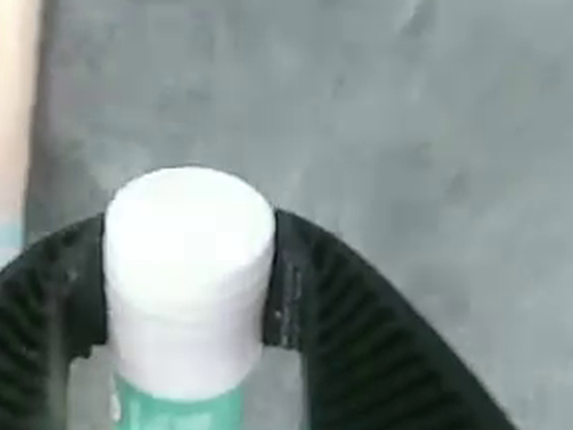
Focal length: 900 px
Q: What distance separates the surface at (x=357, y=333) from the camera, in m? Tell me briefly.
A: From the viewpoint of this photo, the surface at (x=357, y=333) is 0.111 m away.
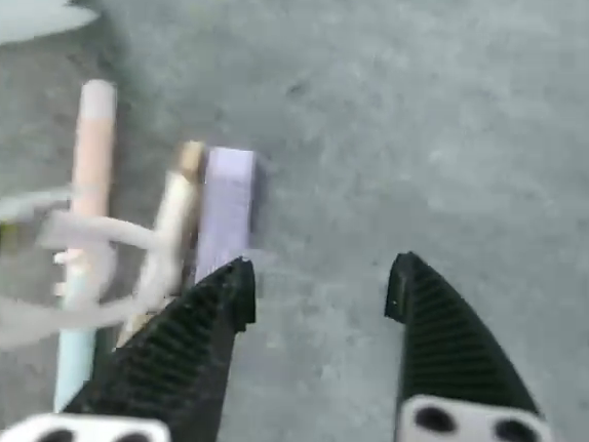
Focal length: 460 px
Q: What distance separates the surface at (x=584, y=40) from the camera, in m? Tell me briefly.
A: From the viewpoint of this photo, the surface at (x=584, y=40) is 0.180 m away.
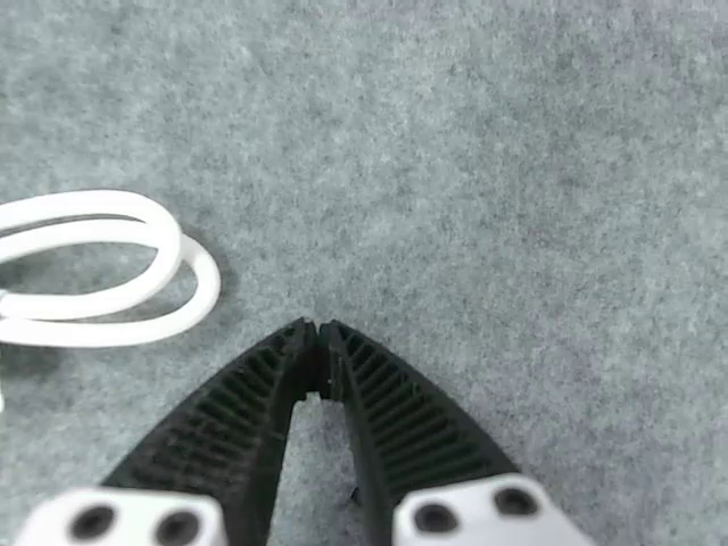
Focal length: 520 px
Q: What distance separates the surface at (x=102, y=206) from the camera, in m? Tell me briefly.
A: From the viewpoint of this photo, the surface at (x=102, y=206) is 0.122 m away.
